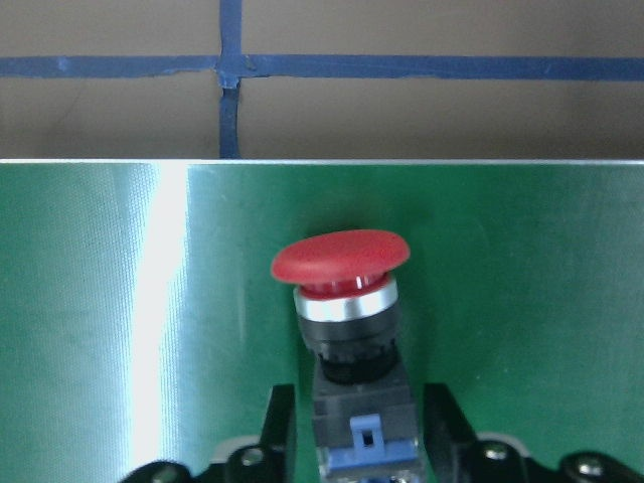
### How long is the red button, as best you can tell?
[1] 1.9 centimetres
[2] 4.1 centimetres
2

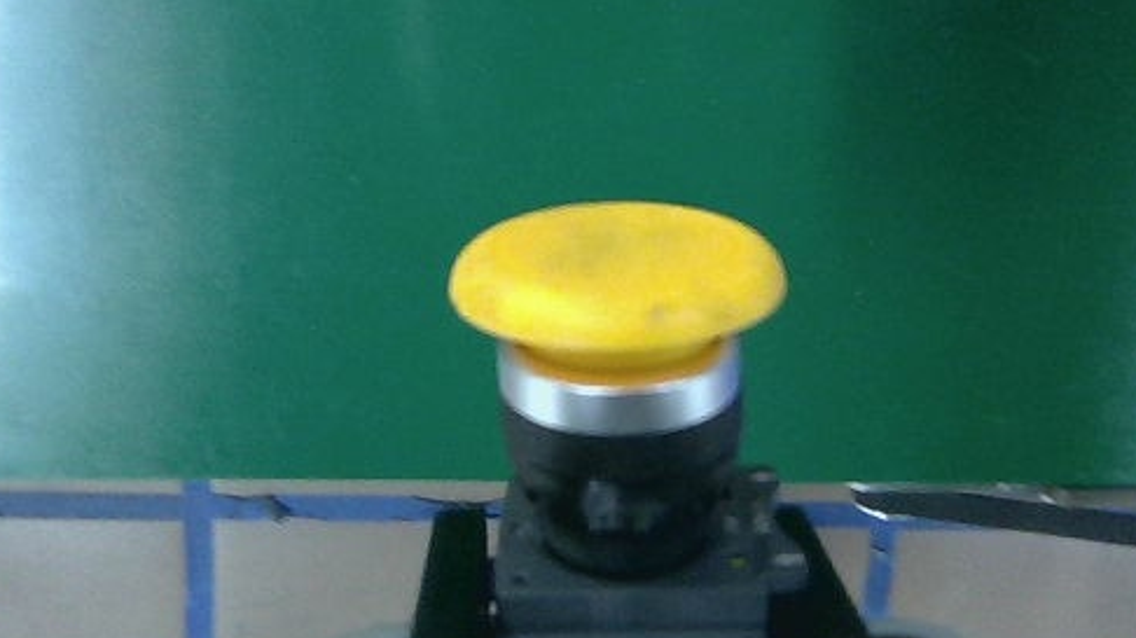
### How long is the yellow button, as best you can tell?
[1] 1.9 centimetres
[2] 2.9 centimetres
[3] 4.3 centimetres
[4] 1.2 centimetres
3

